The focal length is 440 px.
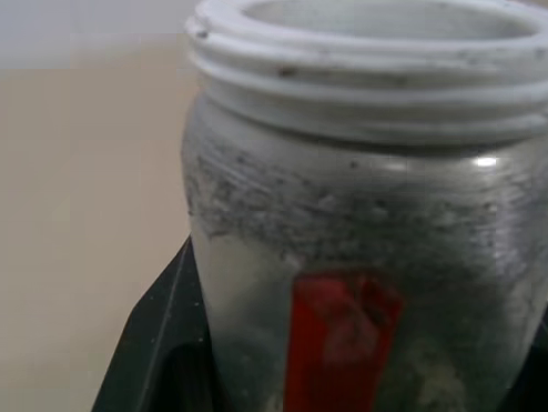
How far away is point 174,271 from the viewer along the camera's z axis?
2.87 inches

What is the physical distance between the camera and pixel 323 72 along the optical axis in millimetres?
70

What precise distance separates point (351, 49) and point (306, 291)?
4.0cm

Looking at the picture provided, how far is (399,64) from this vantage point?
67 mm

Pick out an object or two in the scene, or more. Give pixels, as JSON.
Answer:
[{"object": "jar", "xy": [377, 248]}]

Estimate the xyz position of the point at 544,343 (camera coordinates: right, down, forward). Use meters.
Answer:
(0.041, 0.021, 0.066)

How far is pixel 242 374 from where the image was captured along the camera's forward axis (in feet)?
0.206

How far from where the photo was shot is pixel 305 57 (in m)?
0.070

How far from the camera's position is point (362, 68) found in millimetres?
69

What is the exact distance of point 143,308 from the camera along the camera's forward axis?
6.7 centimetres

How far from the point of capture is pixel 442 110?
0.254 feet

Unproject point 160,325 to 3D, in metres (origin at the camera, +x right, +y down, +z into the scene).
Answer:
(-0.016, 0.017, 0.064)
